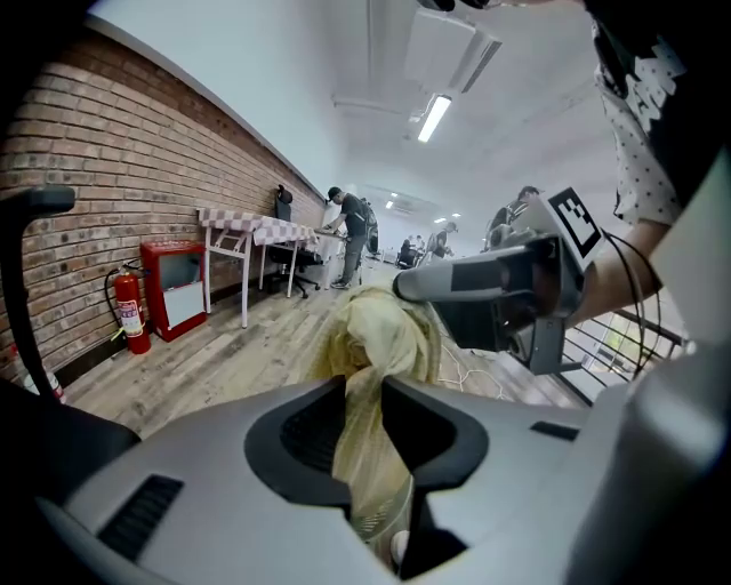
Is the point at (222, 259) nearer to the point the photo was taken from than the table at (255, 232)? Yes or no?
no

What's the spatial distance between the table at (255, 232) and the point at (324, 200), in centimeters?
297.5 cm

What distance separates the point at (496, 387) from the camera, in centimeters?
106.3 cm

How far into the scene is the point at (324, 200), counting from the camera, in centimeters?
332.6 cm

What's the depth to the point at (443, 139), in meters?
2.625 m

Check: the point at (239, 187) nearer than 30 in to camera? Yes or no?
no

